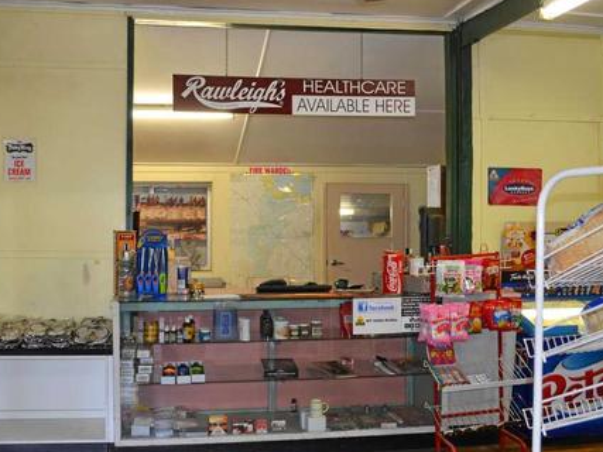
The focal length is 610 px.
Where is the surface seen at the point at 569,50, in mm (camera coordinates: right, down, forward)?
(2230, -1470, 5265)

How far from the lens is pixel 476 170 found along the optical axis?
5.09 metres

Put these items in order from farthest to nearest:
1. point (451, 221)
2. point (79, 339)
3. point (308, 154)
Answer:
1. point (308, 154)
2. point (451, 221)
3. point (79, 339)

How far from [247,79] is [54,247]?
190cm

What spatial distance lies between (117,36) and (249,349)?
2.52m

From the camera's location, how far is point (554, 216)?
209 inches

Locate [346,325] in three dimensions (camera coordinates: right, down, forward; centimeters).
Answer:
(31, 70, 437)

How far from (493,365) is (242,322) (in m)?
1.82

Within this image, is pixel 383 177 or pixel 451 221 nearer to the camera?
pixel 451 221

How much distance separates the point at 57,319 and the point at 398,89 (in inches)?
119

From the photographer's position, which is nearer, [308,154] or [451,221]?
[451,221]

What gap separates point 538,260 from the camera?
1.76 metres

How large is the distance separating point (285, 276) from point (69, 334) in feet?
12.8

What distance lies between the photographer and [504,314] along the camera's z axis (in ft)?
14.0

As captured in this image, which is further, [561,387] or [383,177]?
[383,177]

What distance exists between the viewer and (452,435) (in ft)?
15.2

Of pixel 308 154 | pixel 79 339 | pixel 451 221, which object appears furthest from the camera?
pixel 308 154

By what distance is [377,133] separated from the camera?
712cm

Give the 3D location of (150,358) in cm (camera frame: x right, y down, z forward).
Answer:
(-104, 91, 419)

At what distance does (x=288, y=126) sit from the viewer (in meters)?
6.88

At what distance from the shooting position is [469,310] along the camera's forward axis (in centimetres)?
423

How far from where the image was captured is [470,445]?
4.67 metres

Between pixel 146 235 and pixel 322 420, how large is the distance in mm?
1778
